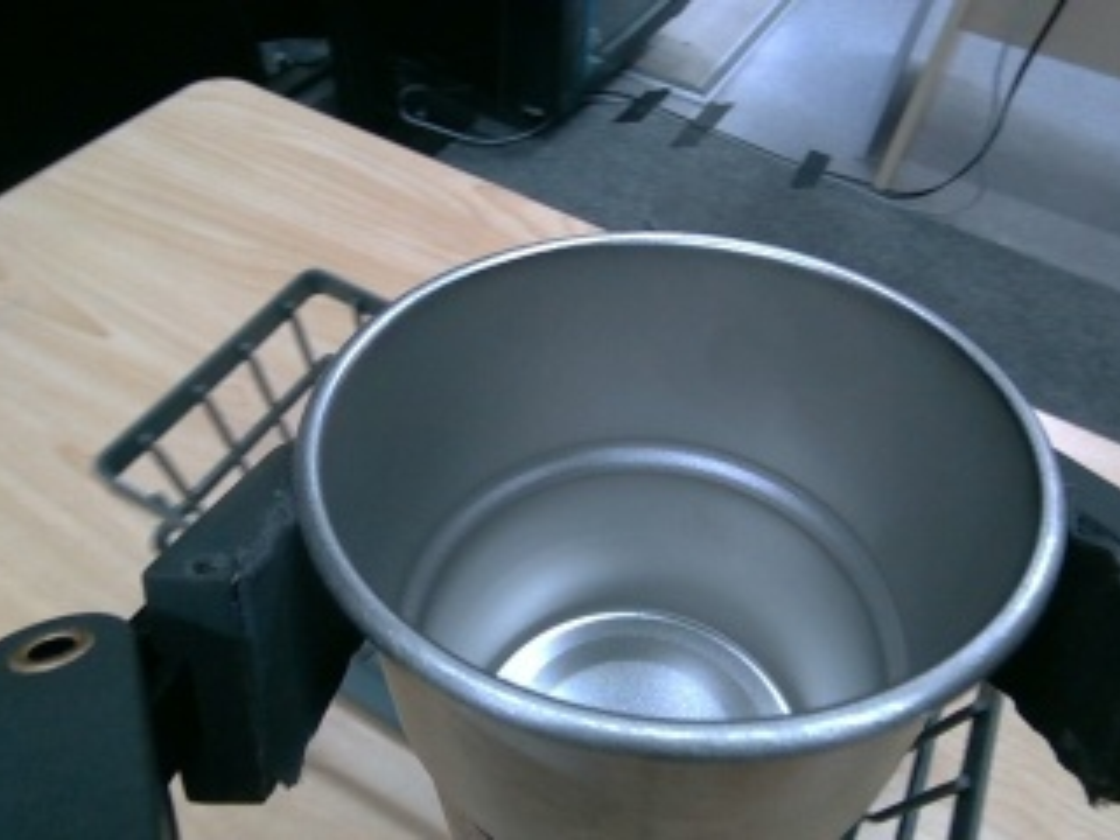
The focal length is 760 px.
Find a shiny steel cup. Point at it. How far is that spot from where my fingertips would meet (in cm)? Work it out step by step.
Where the fingertips would meet: at (650, 463), depth ≈ 11.2 cm
Shiny steel cup: at (680, 484), depth ≈ 11.9 cm
Forward = object depth - fingertip depth = 11.9 - 11.2 = 0.7 cm
Right of the fingertips ≈ 0.5 cm
Down from the fingertips ≈ 0.4 cm
Straight-line distance = sqrt(forward^2 + right^2 + down^2) = sqrt(0.7^2 + 0.5^2 + 0.4^2) = 0.9 cm
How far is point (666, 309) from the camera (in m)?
0.101
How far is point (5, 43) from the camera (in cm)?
104.3
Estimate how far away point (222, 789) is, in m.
0.068
